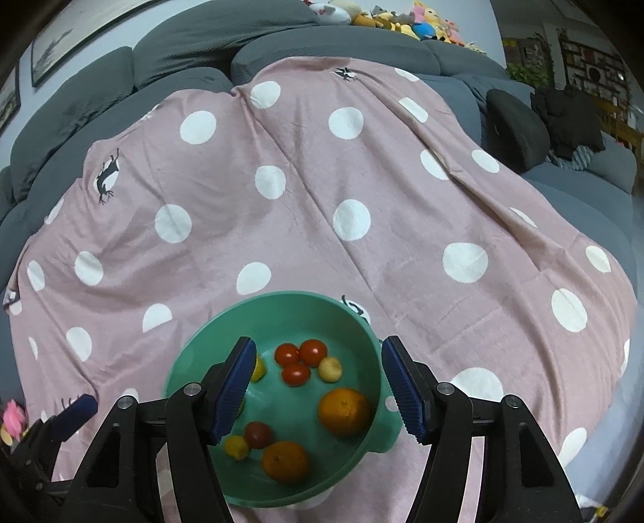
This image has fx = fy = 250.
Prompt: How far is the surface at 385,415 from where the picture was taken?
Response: 135 millimetres from the camera.

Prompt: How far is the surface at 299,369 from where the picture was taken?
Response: 244 millimetres from the camera.

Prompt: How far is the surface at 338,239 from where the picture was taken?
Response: 405 millimetres from the camera.

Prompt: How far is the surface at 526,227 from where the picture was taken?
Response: 266 millimetres from the camera.

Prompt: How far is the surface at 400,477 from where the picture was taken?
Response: 160 millimetres from the camera.

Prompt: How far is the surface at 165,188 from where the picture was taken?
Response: 340 millimetres from the camera.

